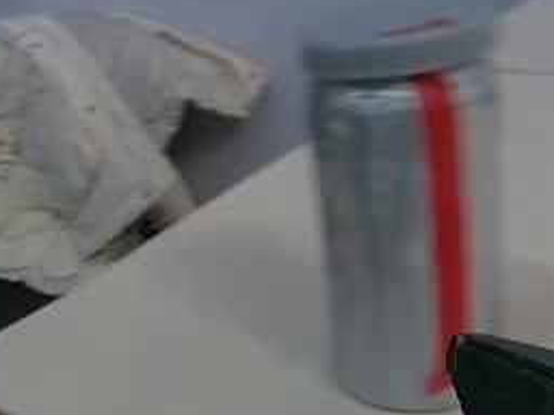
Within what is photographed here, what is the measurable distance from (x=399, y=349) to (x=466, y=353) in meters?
0.187

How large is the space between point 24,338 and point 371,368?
0.547 feet

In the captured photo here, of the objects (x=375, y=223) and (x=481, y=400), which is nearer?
(x=481, y=400)

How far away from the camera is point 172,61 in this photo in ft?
3.675

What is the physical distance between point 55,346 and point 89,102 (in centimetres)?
71.9

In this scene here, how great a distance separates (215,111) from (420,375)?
850mm

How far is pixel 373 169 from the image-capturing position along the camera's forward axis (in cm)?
27.1

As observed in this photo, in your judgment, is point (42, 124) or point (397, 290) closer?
point (397, 290)

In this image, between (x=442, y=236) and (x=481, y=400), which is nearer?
(x=481, y=400)

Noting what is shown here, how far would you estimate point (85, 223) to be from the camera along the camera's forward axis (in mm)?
1076

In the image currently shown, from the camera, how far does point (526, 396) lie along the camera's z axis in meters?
0.089

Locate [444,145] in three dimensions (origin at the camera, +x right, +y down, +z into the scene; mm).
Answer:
(48, -18, 268)

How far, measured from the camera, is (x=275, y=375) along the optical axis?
0.325 meters

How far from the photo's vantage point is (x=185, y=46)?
1.122m

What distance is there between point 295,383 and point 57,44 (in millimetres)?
846

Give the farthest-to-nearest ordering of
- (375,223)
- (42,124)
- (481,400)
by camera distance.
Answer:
1. (42,124)
2. (375,223)
3. (481,400)

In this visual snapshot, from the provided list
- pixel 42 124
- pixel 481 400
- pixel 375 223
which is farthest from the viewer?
pixel 42 124

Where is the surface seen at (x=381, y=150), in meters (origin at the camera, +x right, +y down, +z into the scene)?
(0.030, -0.017, 0.268)

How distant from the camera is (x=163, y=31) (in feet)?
3.730

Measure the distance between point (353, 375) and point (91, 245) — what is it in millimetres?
825

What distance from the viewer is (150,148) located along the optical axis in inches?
41.86

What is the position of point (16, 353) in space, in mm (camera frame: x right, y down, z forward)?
(-116, 65, 365)

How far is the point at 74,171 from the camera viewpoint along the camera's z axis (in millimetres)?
1053
